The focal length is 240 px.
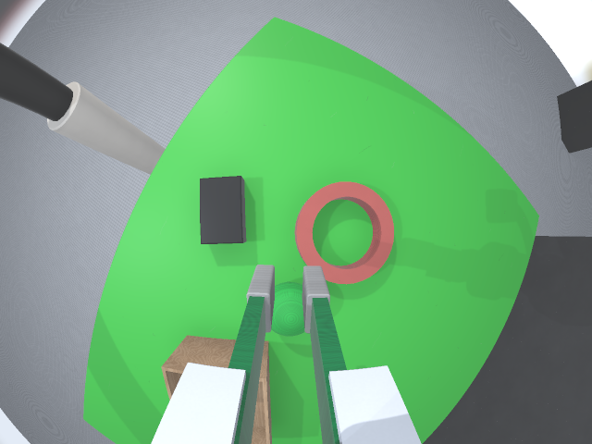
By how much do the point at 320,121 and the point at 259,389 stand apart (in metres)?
0.345

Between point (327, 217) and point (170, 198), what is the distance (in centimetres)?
18.5

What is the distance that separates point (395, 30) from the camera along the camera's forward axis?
100.1cm

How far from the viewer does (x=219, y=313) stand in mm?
251

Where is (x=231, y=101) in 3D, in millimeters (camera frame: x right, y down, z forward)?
(-79, -149, 258)

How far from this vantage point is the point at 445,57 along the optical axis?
3.369 feet

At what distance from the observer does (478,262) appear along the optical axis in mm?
282

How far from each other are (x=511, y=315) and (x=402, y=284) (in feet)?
1.310

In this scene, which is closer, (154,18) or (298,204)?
(298,204)

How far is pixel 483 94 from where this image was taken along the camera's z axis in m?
1.044

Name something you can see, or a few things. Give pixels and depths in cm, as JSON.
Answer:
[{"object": "ball", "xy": [288, 309], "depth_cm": 20.3}, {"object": "block", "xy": [222, 210], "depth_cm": 22.8}]

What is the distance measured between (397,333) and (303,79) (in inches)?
13.89

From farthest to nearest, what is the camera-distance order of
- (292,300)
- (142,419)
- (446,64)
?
(446,64)
(142,419)
(292,300)

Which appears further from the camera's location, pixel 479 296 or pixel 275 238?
pixel 479 296

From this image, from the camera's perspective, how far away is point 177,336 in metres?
0.245

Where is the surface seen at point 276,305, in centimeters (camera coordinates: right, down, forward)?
(-1.8, 7.7, 20.7)

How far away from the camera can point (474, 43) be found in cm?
107.0

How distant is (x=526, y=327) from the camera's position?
29.7cm
